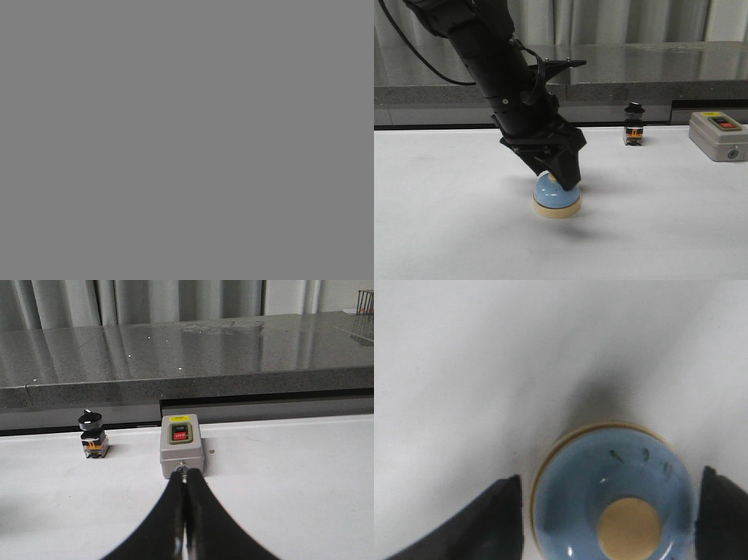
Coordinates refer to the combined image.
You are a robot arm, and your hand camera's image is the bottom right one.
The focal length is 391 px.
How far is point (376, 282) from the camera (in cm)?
14.5
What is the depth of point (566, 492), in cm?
12.4
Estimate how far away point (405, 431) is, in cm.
14.6
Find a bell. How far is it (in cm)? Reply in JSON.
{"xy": [612, 514], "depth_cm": 11.6}
